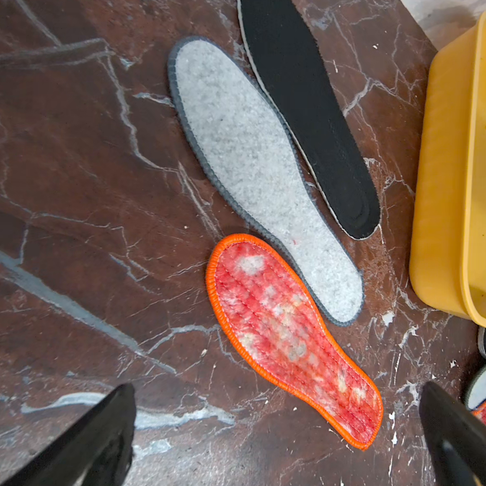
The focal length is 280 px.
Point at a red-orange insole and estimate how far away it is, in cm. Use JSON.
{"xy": [292, 336], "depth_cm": 23.4}
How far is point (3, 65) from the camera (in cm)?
14.9
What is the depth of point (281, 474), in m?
0.229
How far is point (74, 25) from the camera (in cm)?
16.7
